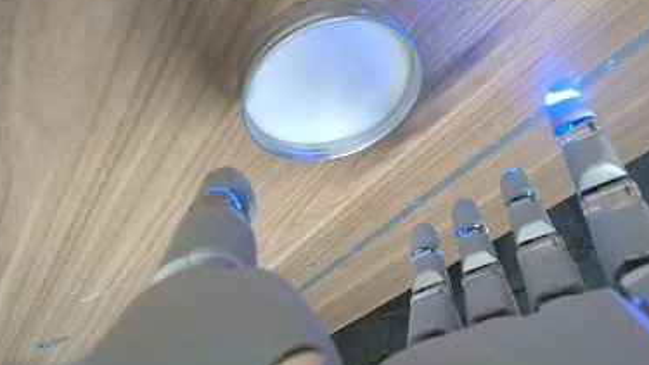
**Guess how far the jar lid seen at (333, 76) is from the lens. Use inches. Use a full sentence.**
The range from the camera to the jar lid seen at (333, 76) is 6.7 in.

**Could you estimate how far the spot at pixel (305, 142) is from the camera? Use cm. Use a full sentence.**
The spot at pixel (305, 142) is at a depth of 20.2 cm.

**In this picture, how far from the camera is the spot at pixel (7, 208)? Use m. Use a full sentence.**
The spot at pixel (7, 208) has a depth from the camera of 0.204 m.

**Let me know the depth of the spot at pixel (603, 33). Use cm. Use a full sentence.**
The distance from the camera to the spot at pixel (603, 33) is 20.5 cm.

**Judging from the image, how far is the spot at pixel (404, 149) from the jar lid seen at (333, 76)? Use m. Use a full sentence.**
Measured point to point, the spot at pixel (404, 149) and the jar lid seen at (333, 76) are 0.096 m apart.

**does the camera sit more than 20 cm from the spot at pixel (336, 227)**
Yes

